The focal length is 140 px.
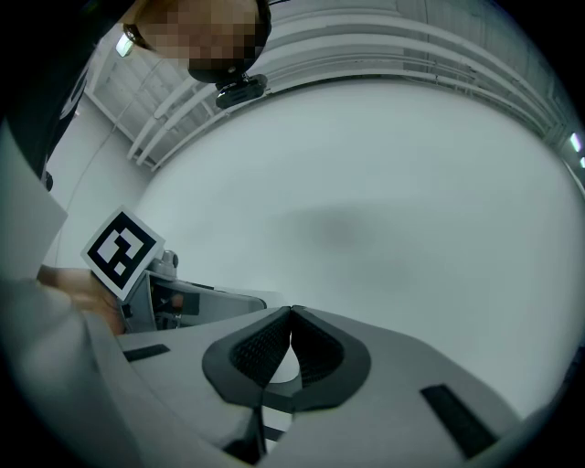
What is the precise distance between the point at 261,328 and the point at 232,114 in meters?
1.531

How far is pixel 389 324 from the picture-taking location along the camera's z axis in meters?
0.152

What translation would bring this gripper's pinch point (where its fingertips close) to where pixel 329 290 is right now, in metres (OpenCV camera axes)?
(0.063, 0.030, 0.093)

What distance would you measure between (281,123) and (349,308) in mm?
676

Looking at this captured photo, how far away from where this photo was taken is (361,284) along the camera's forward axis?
7.37 inches

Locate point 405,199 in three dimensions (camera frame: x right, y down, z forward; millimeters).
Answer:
(209, -67, 211)

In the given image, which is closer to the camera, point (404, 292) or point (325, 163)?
point (404, 292)

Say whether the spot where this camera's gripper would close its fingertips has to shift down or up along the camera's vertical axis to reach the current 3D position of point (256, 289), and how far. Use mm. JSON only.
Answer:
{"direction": "down", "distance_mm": 45}

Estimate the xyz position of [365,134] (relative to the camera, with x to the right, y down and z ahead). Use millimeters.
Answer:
(204, -286, 313)

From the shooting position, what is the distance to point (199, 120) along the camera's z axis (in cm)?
101.9

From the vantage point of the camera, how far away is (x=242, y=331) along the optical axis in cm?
6.3

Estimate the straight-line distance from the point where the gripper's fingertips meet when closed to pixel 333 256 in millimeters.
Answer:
134

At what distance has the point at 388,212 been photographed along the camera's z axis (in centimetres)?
21.3

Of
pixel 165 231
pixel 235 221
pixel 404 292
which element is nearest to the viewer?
pixel 404 292

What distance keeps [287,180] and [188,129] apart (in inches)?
67.86

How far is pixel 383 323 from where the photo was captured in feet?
0.514

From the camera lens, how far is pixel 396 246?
0.621ft

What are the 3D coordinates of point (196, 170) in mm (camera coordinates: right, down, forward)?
(-509, -344, 599)

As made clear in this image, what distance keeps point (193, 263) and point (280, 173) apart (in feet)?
1.119

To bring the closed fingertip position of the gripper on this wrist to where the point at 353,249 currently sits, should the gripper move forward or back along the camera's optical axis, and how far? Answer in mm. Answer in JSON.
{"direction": "forward", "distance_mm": 104}

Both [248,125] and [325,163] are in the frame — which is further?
[248,125]

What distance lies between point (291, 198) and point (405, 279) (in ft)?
0.846

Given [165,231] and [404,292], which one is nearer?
[404,292]

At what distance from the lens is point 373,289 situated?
0.179 metres

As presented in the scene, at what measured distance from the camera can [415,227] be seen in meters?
0.188

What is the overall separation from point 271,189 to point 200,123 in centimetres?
159.0

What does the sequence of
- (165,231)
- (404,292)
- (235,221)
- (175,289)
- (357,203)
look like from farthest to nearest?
(165,231), (235,221), (357,203), (404,292), (175,289)
